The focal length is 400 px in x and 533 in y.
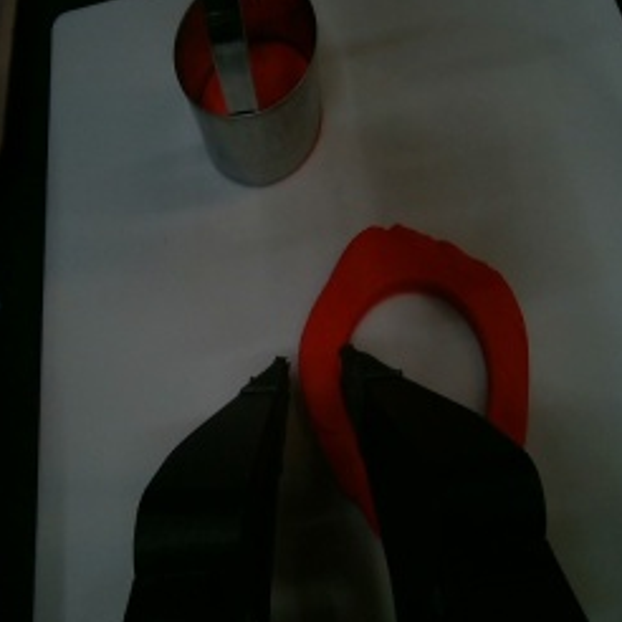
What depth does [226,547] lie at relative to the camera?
69 mm

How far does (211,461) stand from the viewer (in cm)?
8.2

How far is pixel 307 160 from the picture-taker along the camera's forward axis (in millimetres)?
171

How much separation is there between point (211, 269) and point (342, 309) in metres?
0.06

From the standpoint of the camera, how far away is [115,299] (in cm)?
16.1

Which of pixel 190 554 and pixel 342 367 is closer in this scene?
pixel 190 554

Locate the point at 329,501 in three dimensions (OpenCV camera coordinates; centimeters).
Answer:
(0.7, 4.9, 13.6)

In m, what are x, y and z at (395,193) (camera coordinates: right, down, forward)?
(0.035, -0.036, 0.164)

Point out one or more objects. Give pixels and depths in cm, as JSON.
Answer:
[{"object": "board", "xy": [125, 317], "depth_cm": 15.9}]

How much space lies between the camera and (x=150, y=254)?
0.542 ft

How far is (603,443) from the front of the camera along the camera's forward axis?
135 millimetres

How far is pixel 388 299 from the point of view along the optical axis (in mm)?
150

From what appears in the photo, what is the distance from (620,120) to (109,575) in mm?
239

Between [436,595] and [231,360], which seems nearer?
[436,595]

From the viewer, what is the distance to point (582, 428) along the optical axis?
137 millimetres

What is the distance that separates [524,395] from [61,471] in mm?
167

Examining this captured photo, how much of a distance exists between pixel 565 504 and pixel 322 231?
0.11m
